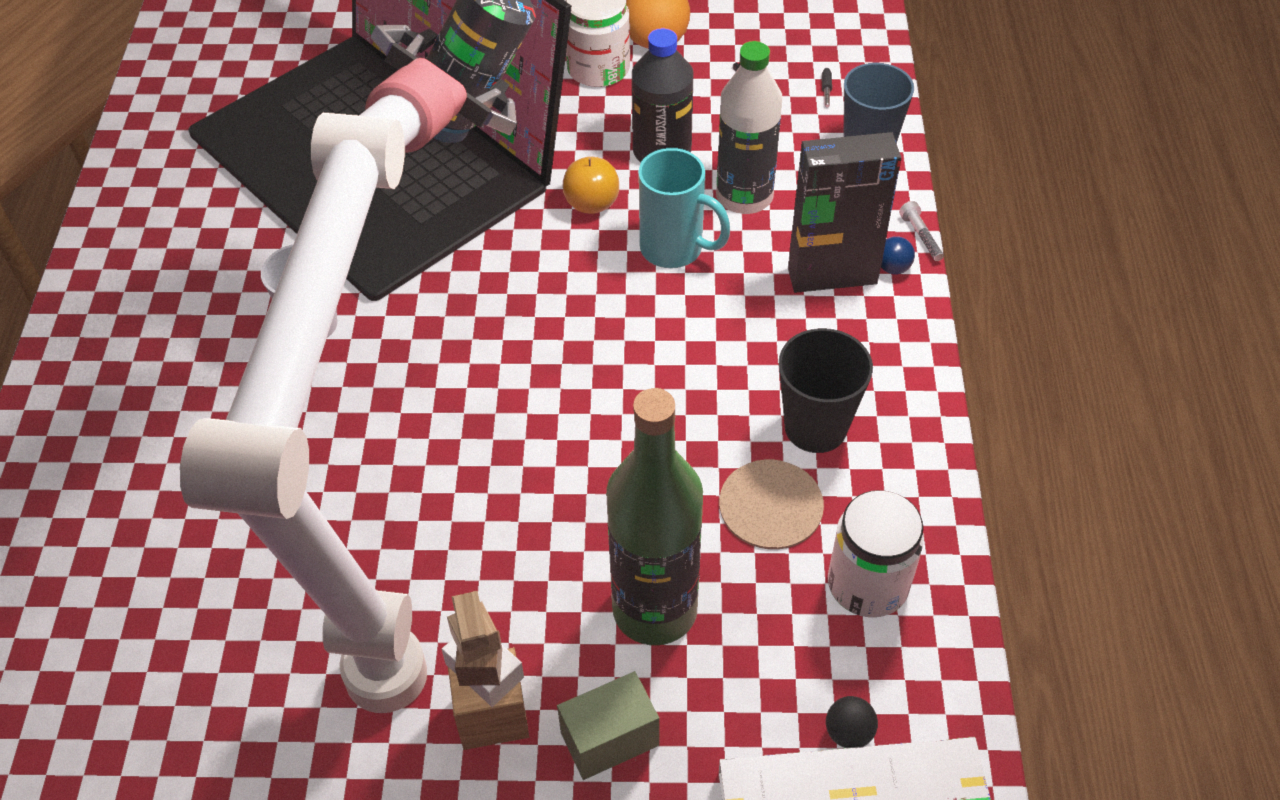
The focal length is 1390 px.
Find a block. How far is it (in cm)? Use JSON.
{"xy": [470, 621], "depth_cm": 102.8}
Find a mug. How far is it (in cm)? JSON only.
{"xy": [675, 213], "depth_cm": 141.1}
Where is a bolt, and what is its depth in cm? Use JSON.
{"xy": [925, 235], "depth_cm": 148.1}
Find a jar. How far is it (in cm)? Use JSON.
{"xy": [479, 49], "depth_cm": 121.1}
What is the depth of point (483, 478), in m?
1.318
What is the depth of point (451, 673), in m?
1.121
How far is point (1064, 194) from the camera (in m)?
2.393
